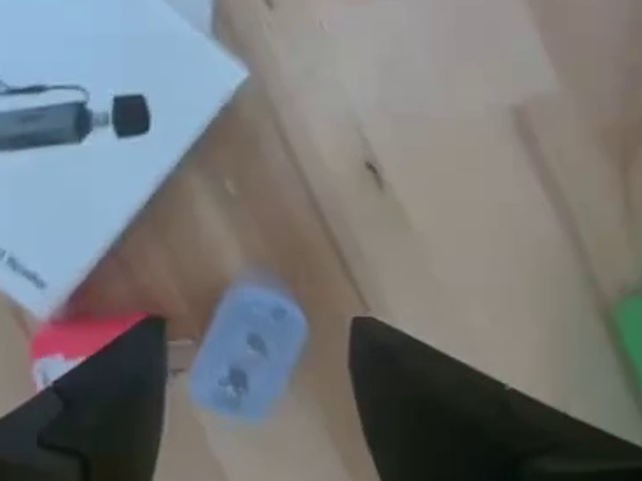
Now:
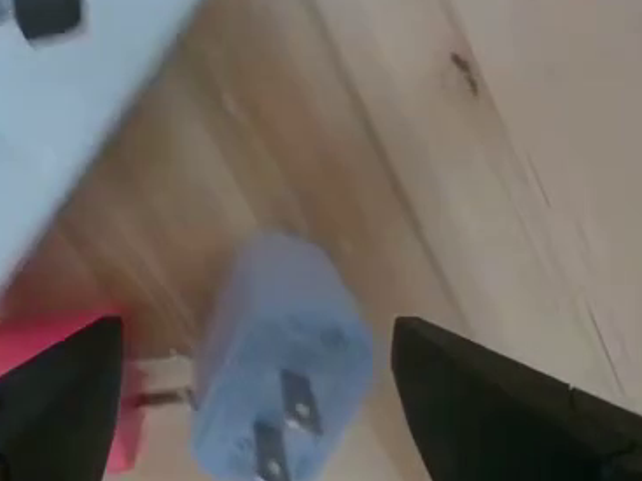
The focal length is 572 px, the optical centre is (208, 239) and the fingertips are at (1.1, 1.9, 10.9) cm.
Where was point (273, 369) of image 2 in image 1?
[243, 332]
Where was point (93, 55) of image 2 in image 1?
[151, 147]
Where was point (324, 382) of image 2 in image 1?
[273, 340]
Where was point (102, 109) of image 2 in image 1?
[152, 178]
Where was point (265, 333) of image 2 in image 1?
[239, 310]
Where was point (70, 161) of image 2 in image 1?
[129, 210]
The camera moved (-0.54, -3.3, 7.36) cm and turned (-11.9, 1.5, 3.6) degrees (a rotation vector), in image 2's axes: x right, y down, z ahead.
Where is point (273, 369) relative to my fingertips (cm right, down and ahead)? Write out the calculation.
In image 1: (243, 332)
Lens distortion: small
With the camera's turn undone = (243, 332) rotated by (11.9, -1.5, -3.6) degrees = (230, 211)
Shift in y = 211 - 369 = -158 px
Pixels from centre = 211 - 239 = -28 px
Depth = (focal length * move down - pixels from centre * move ahead) / shift = (572 * (-3.3) - (-28) * 7.36) / (-158) = (-1887.6 - (-206.08)) / (-158) = -1681.52 / (-158) = 10.6 cm
Right of the camera = (x - centre x) * depth / focal length = (273 - 208) * 10.6 / 572 = 1.2 cm
Down from the camera = (y - centre y) * depth / focal length = (369 - 239) * 10.6 / 572 = 2.4 cm
From the fingertips = (right, down, depth) - fingertips = (1.2, 2.4, 10.6) - (1.1, 1.9, 10.9) = (0.1, 0.5, -0.3) cm
Between the fingers? yes
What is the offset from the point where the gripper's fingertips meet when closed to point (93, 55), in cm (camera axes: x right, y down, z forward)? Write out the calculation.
In image 1: (151, 147)
Lens distortion: small
With the camera's turn undone = (151, 147) rotated by (11.9, -1.5, -3.6) degrees = (122, 23)
Shift in y = 23 - 55 = -32 px
Pixels from centre = 23 - 239 = -216 px
Depth = (focal length * move down - pixels from centre * move ahead) / shift = (572 * (-3.3) - (-216) * 7.36) / (-32) = (-1887.6 - (-1589.76)) / (-32) = -297.84 / (-32) = 9.3 cm
Right of the camera = (x - centre x) * depth / focal length = (93 - 208) * 9.3 / 572 = -1.9 cm
Down from the camera = (y - centre y) * depth / focal length = (55 - 239) * 9.3 / 572 = -3.0 cm
From the fingertips = (right, down, depth) - fingertips = (-1.9, -3.0, 9.3) - (1.1, 1.9, 10.9) = (-3.0, -4.9, -1.6) cm
Between the fingers? no
